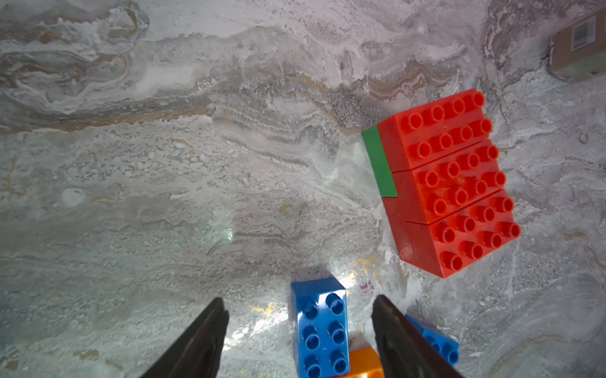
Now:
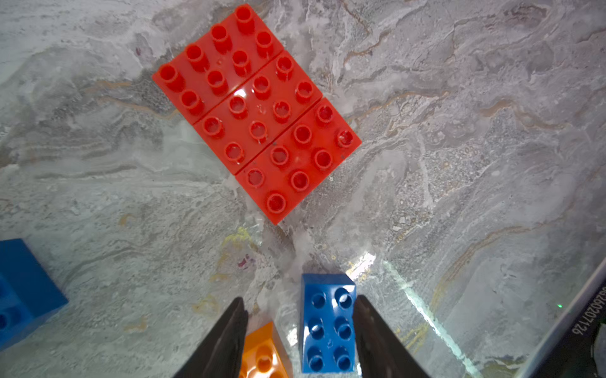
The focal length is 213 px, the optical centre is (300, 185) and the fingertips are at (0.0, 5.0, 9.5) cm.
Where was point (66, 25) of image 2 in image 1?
[293, 14]
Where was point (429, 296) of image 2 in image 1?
[488, 370]
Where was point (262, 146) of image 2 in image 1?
[456, 209]
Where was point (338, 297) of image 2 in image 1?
[447, 350]
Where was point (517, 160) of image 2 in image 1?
[575, 283]
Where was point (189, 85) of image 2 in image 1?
[423, 136]
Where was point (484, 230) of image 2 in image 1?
[539, 330]
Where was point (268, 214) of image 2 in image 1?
[448, 268]
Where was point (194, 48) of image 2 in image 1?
[438, 109]
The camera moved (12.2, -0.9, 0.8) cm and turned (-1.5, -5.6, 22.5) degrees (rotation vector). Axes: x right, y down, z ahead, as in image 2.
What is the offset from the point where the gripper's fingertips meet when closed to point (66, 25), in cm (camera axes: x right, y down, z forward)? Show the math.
Match in image 1: (293, 14)
Lens distortion: small
With the camera's turn undone = (293, 14) rotated by (1.5, 5.6, -22.5) degrees = (247, 19)
Shift in x = 247 - 66 = 181 px
Pixels from centre = 247 - 300 = -53 px
Depth = (focal length * move right - pixels from centre * move ahead) / shift = (213 * 12.2 - (-53) * 0.8) / 181 = (2598.6 - (-42.4)) / 181 = 2641 / 181 = 14.6 cm
Right of the camera ~ -16.1 cm
Down from the camera ~ -10.4 cm
Offset = (right, down, depth) - fingertips = (-16.1, -10.4, 14.6) - (0.0, 5.0, 9.5) = (-16.1, -15.4, 5.1) cm
Between the fingers? no
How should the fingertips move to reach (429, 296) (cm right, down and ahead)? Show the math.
Match in image 1: (488, 370)
Lens distortion: small
With the camera's turn undone = (488, 370) rotated by (1.5, 5.6, -22.5) degrees = (588, 283)
Shift in x = 588 - 429 = 159 px
Pixels from centre = 588 - 300 = 288 px
Depth = (focal length * move right - pixels from centre * move ahead) / shift = (213 * 12.2 - 288 * 0.8) / 159 = (2598.6 - 230.4) / 159 = 2368.2 / 159 = 14.9 cm
Right of the camera ~ 9.1 cm
Down from the camera ~ 7.3 cm
Offset = (right, down, depth) - fingertips = (9.1, 7.3, 14.9) - (0.0, 5.0, 9.5) = (9.1, 2.3, 5.4) cm
Between the fingers? no
